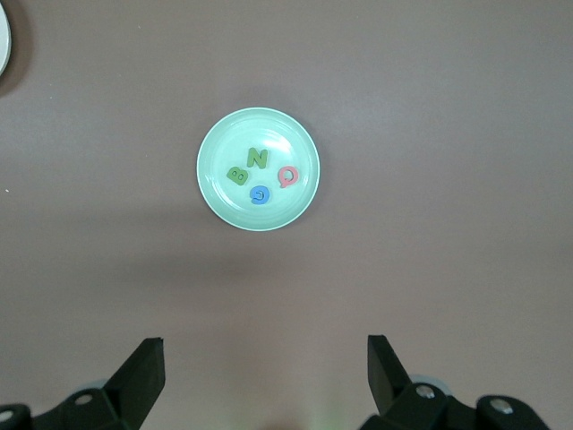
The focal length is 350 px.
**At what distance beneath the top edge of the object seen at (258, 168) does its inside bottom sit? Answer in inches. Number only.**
0.8

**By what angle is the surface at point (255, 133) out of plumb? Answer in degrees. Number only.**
88

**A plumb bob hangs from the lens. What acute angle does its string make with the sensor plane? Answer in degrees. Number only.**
81

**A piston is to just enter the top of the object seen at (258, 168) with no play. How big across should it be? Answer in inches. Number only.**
7.3

